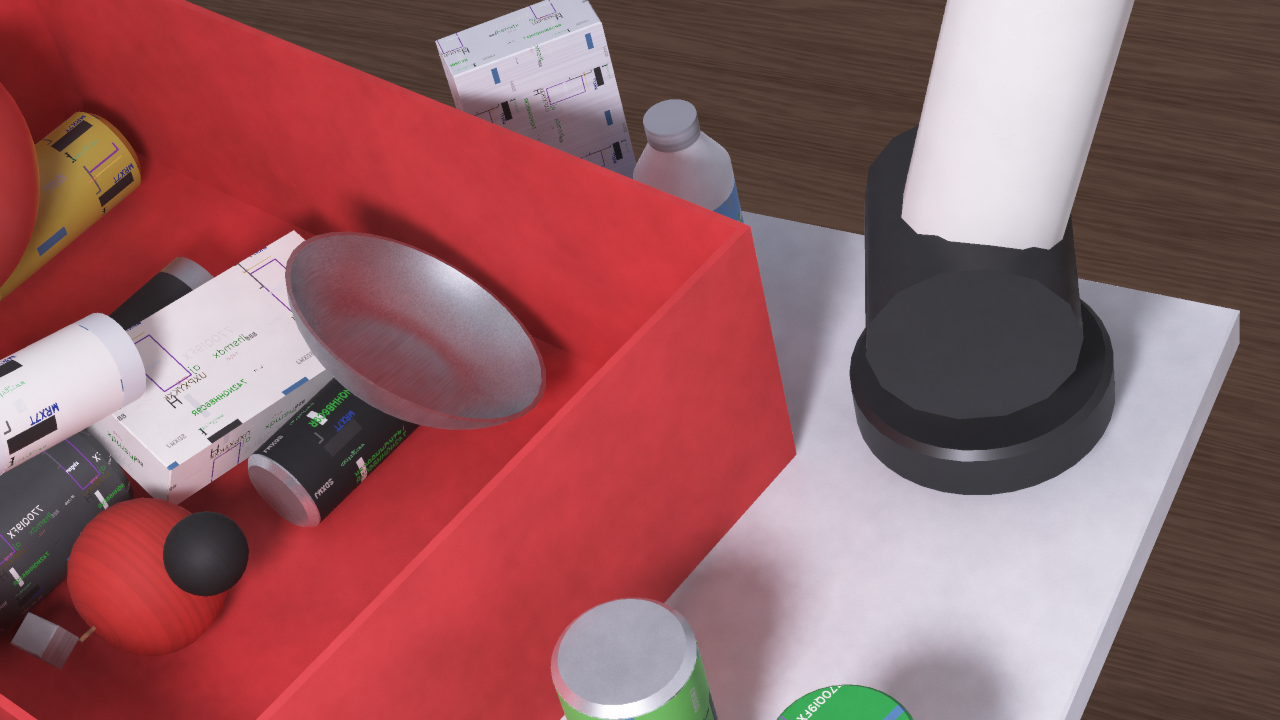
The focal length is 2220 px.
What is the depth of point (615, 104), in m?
1.273
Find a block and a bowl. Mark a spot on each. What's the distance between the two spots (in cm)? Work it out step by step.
Block: at (44, 640), depth: about 113.4 cm
Bowl: at (412, 332), depth: about 124.4 cm
Gap across the image: about 23.8 cm
Depth gap = 124.4 - 113.4 = 11.0 cm
Total distance = sqrt(gap across the image^2 + depth gap^2) = sqrt(23.8^2 + 11.0^2) = 26.2 cm
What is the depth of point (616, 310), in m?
1.220
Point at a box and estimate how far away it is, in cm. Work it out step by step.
Position in the image: (214, 378)
Edges: (173, 302), (265, 440)
Apparent span = sqrt((265 - 173)^2 + (440 - 302)^2) = 166 px
Physical span: about 9.6 cm
Depth = focal length * physical span / apparent span = 2220 * 9.6 / 166 = 128.4 cm
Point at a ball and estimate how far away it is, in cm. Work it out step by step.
Position in the image: (205, 553)
Edges: (175, 584), (235, 524)
Apparent span = sqrt((235 - 175)^2 + (584 - 524)^2) = 85 px
Physical span: about 4.2 cm
Depth = focal length * physical span / apparent span = 2220 * 4.2 / 85 = 109.7 cm
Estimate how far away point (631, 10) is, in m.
3.007
